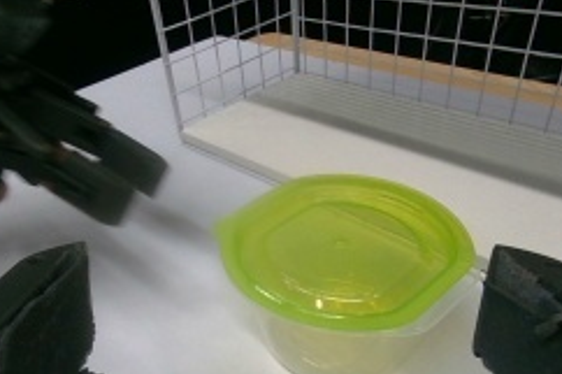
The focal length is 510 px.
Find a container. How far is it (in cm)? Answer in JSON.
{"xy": [349, 256], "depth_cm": 22.3}
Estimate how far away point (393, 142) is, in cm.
37.6
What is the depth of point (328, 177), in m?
0.260
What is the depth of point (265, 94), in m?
0.472
